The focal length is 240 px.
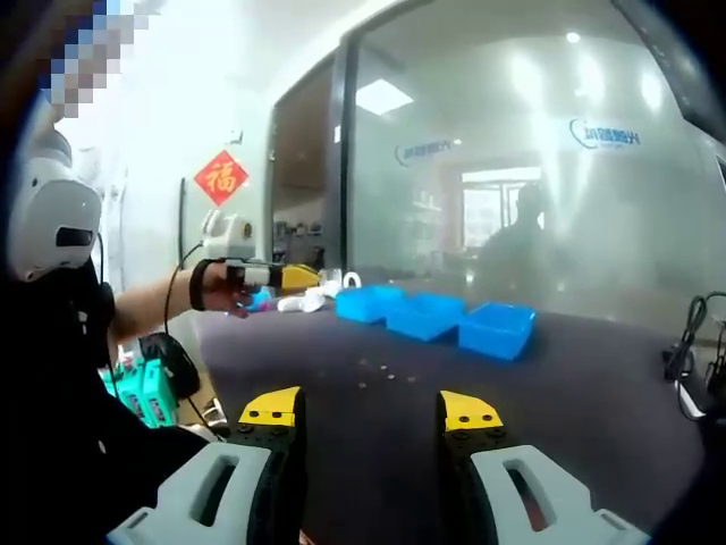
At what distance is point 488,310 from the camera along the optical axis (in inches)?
18.77

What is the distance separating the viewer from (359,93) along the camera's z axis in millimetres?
913

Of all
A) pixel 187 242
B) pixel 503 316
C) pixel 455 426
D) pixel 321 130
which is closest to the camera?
pixel 455 426

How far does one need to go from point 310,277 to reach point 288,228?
4.902 feet

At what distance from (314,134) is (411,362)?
145.2 cm

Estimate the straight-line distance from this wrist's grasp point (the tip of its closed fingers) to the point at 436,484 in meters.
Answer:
0.110

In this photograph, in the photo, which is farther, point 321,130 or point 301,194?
point 301,194

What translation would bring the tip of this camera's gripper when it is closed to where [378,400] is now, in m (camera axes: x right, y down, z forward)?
(-0.008, 0.085, 0.131)

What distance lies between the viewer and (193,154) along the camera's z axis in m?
1.213

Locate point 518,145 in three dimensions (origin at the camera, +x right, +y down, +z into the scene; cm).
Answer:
(41.9, -39.4, 53.2)

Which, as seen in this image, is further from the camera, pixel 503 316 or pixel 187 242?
pixel 187 242

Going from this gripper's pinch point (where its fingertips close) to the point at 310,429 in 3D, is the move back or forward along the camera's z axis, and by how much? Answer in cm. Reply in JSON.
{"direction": "forward", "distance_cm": 7.5}

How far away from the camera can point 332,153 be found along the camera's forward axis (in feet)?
3.321

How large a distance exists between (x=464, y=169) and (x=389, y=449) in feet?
2.465

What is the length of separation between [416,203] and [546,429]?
0.776 m

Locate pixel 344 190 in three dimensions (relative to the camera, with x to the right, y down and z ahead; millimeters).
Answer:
(-142, -407, 1027)

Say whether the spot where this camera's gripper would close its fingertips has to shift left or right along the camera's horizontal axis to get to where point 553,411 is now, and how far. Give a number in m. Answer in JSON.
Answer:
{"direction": "right", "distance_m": 0.190}

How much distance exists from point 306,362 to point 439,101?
897 mm

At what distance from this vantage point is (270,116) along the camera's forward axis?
5.002 feet

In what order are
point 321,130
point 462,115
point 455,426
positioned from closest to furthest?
point 455,426, point 462,115, point 321,130

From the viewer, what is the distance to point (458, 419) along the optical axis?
7.1cm

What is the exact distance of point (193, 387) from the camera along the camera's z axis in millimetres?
1150

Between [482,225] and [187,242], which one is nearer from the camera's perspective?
[482,225]

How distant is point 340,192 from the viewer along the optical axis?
1.019 m

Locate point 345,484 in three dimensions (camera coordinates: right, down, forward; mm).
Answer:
(-24, 159, 137)

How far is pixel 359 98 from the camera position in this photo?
916mm

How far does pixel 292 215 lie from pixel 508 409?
1.644m
